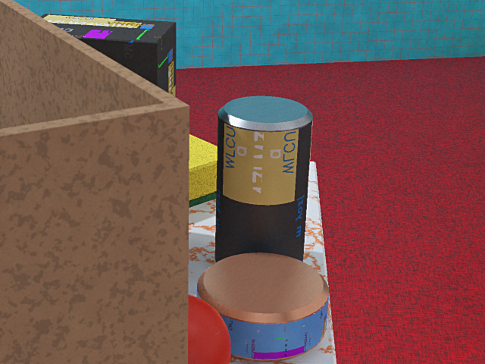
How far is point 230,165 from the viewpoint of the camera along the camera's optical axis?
0.585 m

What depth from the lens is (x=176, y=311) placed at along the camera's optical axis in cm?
31.7

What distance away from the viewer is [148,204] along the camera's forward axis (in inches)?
11.52

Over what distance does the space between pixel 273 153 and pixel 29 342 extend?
12.12 inches

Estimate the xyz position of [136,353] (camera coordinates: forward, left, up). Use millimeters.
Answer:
(314, 39, -63)

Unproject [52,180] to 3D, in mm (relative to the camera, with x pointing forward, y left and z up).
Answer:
(270, 60, 1)

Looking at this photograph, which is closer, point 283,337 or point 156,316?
point 156,316

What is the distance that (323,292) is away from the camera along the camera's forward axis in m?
0.541

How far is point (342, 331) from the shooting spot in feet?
5.669

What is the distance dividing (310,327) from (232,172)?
12.3cm

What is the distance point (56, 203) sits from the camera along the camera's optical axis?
274 millimetres

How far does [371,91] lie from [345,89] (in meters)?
0.100

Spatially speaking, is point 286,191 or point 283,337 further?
point 286,191

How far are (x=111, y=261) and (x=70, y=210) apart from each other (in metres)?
0.026

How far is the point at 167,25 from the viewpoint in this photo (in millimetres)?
611

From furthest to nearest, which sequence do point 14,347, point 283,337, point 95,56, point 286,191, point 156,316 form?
point 286,191
point 283,337
point 95,56
point 156,316
point 14,347

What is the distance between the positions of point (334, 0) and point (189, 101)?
83.7 centimetres

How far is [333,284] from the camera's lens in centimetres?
189.6

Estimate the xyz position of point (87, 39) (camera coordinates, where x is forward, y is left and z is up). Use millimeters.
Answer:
(571, 103, 95)

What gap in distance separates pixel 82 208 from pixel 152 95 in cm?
4.7

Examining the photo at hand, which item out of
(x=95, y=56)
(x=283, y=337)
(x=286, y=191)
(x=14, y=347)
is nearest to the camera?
(x=14, y=347)

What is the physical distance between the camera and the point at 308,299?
1.737ft

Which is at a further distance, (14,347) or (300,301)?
(300,301)
